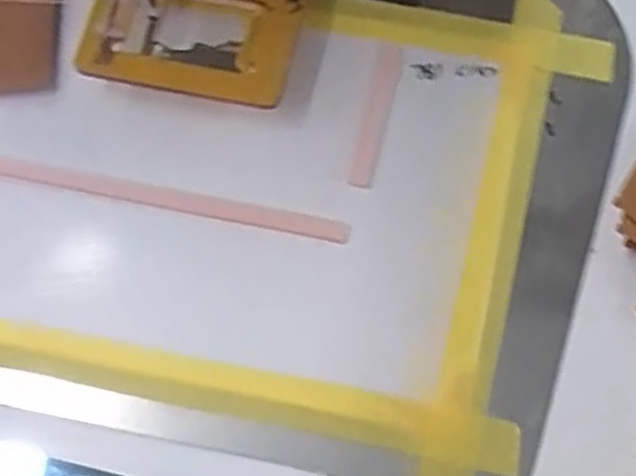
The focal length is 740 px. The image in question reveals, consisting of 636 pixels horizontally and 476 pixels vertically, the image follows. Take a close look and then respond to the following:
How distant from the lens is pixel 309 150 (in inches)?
14.84

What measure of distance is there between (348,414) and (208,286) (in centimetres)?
11.7

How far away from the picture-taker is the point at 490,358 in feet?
1.10

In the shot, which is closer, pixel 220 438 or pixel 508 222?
pixel 220 438

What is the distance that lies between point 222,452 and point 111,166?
0.15m

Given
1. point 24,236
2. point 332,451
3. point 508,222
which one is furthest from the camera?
point 24,236

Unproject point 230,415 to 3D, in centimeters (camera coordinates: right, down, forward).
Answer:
(-3.9, 8.1, 33.0)

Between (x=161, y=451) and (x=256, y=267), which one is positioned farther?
(x=256, y=267)

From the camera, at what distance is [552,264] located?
359 millimetres

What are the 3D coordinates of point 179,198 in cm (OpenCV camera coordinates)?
(-6.8, -1.8, 37.9)

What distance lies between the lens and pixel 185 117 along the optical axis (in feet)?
1.26

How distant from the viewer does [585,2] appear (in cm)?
41.4

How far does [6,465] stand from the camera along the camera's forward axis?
333mm

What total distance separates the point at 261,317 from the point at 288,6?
0.16 metres

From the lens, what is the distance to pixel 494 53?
1.327 ft

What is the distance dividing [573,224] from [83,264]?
0.26 m

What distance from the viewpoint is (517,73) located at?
1.305 feet

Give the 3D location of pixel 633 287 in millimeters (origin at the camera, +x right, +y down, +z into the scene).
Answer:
(148, 24, 343)

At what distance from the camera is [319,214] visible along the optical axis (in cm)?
37.2

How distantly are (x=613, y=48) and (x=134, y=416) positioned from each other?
30.7 centimetres

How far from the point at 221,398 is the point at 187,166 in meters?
0.12

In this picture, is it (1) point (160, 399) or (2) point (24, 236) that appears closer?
(1) point (160, 399)

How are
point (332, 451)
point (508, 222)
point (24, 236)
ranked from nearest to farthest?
1. point (332, 451)
2. point (508, 222)
3. point (24, 236)
